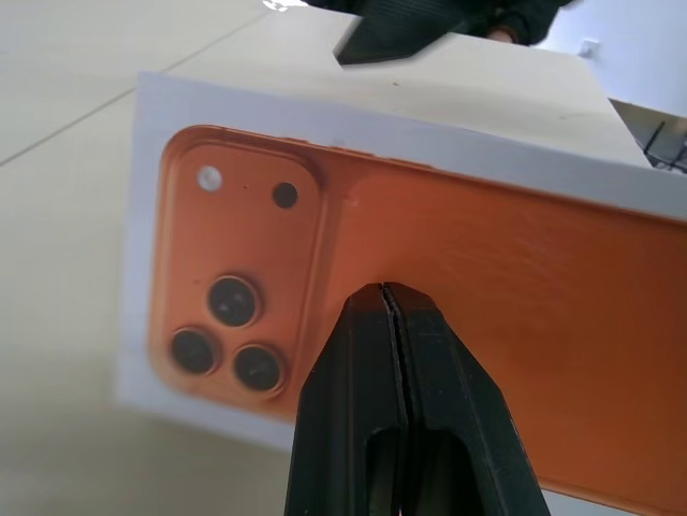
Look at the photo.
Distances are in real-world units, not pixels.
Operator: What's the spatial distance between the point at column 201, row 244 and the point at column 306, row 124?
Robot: 4.0 cm
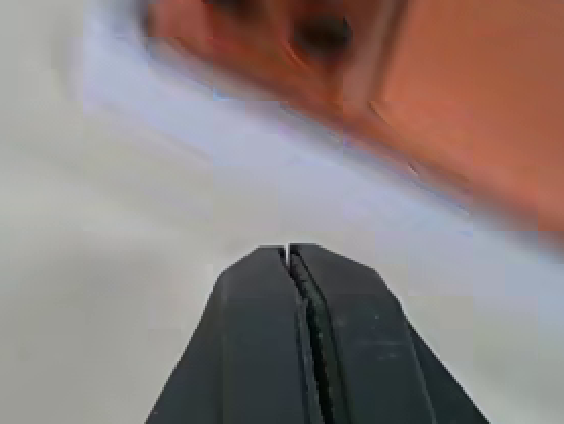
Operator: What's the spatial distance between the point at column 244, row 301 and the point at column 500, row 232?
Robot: 5.5 cm
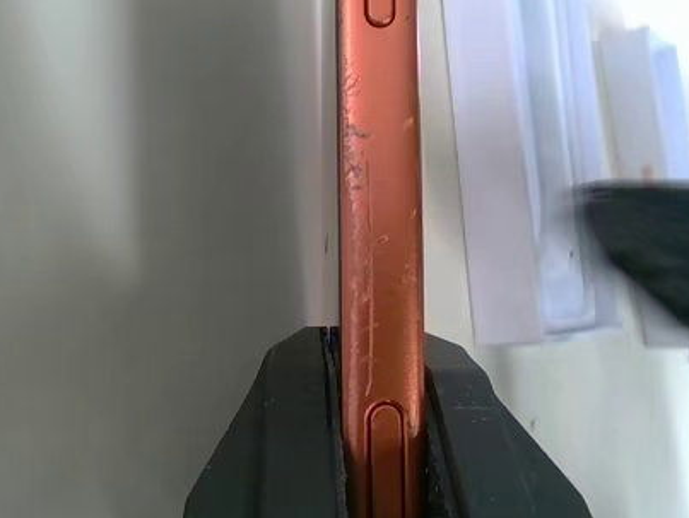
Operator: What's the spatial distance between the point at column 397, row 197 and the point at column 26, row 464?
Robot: 5.7 cm
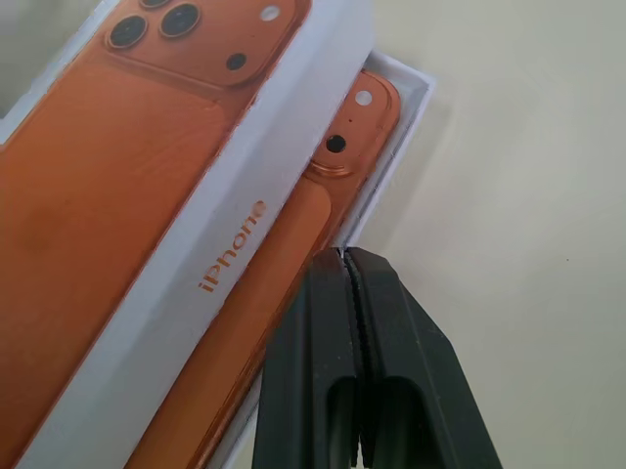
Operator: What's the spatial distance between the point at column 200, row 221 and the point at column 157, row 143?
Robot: 2.3 cm
